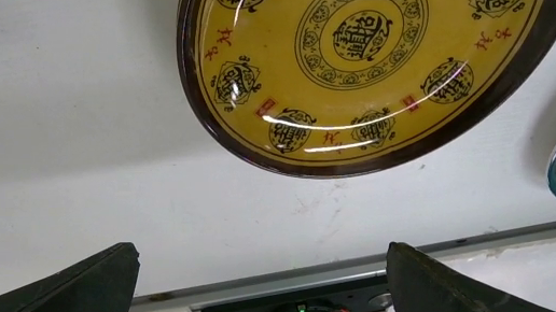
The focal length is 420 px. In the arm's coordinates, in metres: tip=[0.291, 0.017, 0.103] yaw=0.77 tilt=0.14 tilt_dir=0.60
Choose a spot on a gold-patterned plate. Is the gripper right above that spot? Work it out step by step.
Gold-patterned plate: at (338, 58)
Spot straight below the gripper: (241, 129)
Error right in the picture ≈ 0.043 m
Error up in the picture ≈ 0.025 m
Picture right, in the arm's axes = (cos(yaw), sin(yaw)) = (cos(0.77), sin(0.77)) = (0.718, 0.696)
Picture up, in the arm's axes = (-sin(yaw), cos(yaw)) = (-0.696, 0.718)
Move = error right × picture right + error up × picture up = 0.043 × (0.718, 0.696) + 0.025 × (-0.696, 0.718) = (0.013, 0.048) m
Goal = tip + move = (0.291, 0.017) + (0.013, 0.048) = (0.304, 0.065) m
Distance to move = √(0.013² + 0.048²) = 0.050 m
Lined up (within 0.02 m)? 0.050 ≥ 0.02, so no
